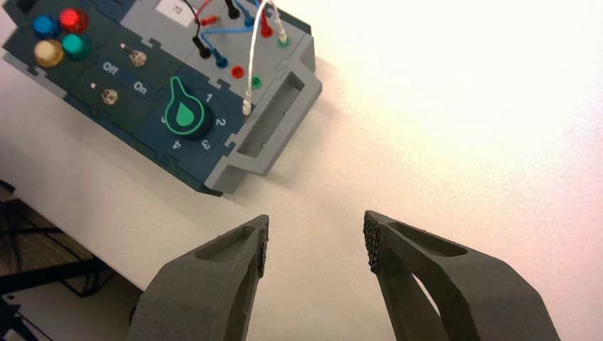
Q1. How far into the scene is the surface at (300,270), counting from the camera?
A1. The surface at (300,270) appears at a camera distance of 38.0 centimeters.

Q2. How far into the scene is the knob at (186,114), counting from the camera?
A2. The knob at (186,114) appears at a camera distance of 30.7 centimeters.

Q3. How far into the scene is the surface at (431,133), counting from the camera?
A3. The surface at (431,133) appears at a camera distance of 39.3 centimeters.

Q4. How far into the scene is the surface at (587,131), counting from the camera?
A4. The surface at (587,131) appears at a camera distance of 37.8 centimeters.

Q5. How far into the scene is the surface at (254,106), counting from the camera?
A5. The surface at (254,106) appears at a camera distance of 32.5 centimeters.

